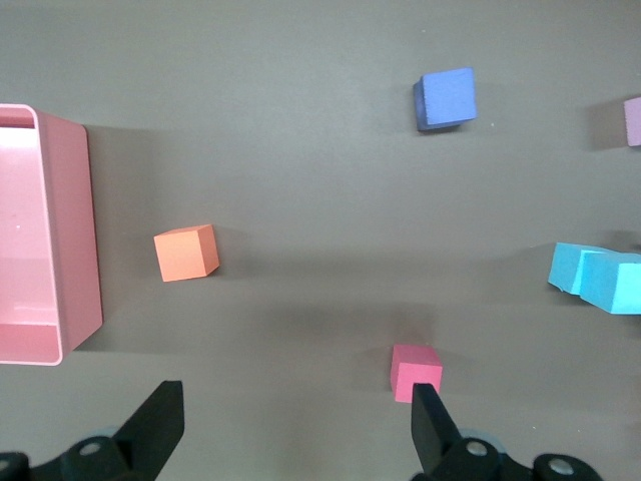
Prompt: How far from the camera would you say the blue block near column 611, row 288 is (millimetres)?
Response: 445mm from the camera.

Prompt: Is the blue block near column 611, row 288 on the left or right of the gripper as seen in the photo?
Response: For the blue block near column 611, row 288, it's right.

